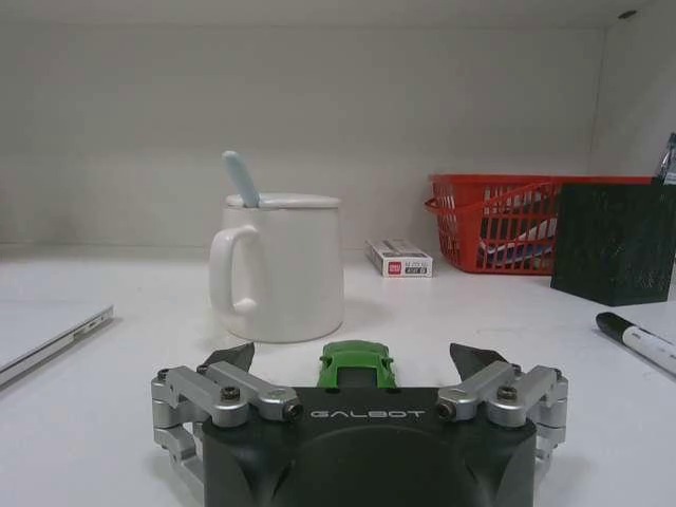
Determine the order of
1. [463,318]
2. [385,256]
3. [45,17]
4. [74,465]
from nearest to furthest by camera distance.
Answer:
1. [74,465]
2. [463,318]
3. [385,256]
4. [45,17]

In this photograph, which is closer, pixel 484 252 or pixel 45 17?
pixel 484 252

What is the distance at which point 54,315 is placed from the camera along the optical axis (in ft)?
0.942

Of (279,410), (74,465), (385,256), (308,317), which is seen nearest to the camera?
(279,410)

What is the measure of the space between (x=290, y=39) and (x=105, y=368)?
519 millimetres

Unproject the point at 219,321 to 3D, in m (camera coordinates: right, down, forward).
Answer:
(-0.088, 0.050, 0.317)

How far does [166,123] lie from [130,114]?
0.055 m

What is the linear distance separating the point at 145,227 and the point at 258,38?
13.02 inches

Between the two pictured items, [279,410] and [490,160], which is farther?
[490,160]

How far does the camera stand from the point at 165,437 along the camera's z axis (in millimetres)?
156

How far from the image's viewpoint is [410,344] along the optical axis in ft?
0.913

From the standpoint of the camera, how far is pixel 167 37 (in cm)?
59.1

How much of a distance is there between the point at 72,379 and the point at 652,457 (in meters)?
0.276

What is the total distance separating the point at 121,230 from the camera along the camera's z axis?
2.122 feet

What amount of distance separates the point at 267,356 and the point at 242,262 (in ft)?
0.204

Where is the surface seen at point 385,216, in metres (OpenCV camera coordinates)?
(0.079, -0.062, 0.633)

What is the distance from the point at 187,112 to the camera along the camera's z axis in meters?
0.611

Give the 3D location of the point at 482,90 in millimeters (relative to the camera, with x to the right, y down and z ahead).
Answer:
(216, -242, 598)

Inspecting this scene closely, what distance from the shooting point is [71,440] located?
171 millimetres

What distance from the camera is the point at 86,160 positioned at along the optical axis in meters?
0.628

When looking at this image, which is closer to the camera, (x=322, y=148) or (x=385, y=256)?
(x=385, y=256)

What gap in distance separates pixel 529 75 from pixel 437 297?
40.8 cm

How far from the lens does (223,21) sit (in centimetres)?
57.0
